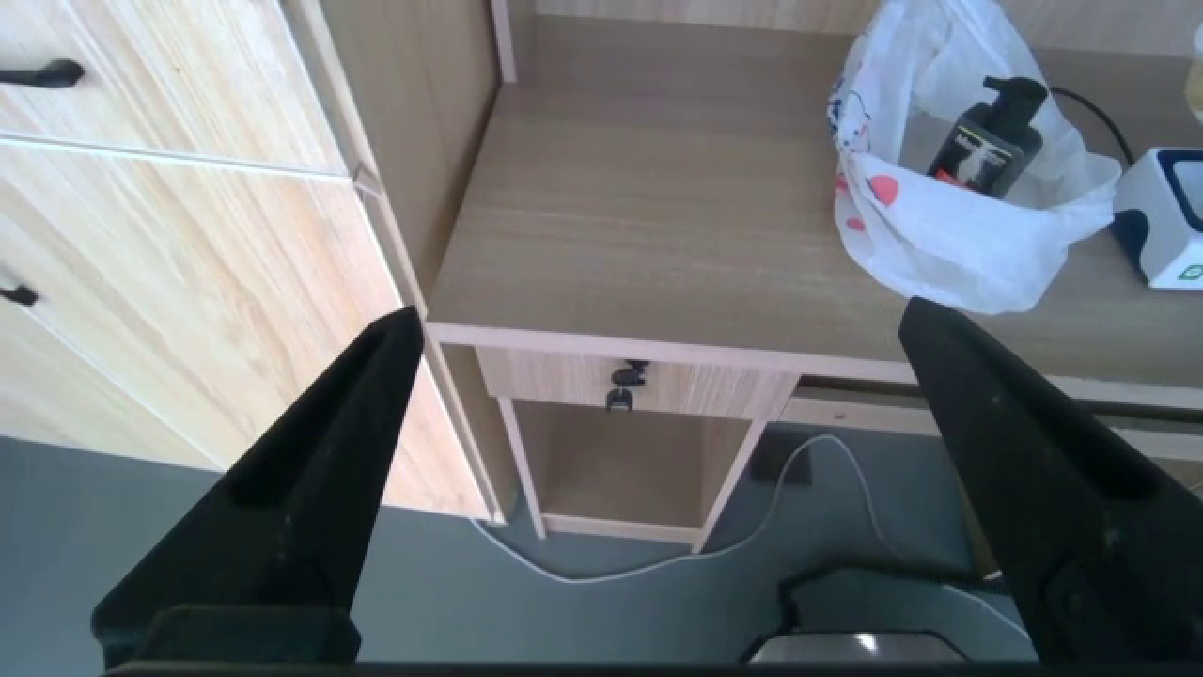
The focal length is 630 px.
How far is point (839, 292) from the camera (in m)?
0.51
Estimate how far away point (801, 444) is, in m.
1.18
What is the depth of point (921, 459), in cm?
116.2
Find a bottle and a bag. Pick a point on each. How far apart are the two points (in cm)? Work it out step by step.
Bottle: at (991, 143), depth ≈ 48.1 cm
Bag: at (959, 247), depth ≈ 45.9 cm
Difference in the image plane ≈ 9.2 cm
Depth difference = 48.1 - 45.9 = 2.2 cm
Total distance = √(difference in the image plane² + depth difference²) = √(9.2² + 2.2²) = 9.5 cm
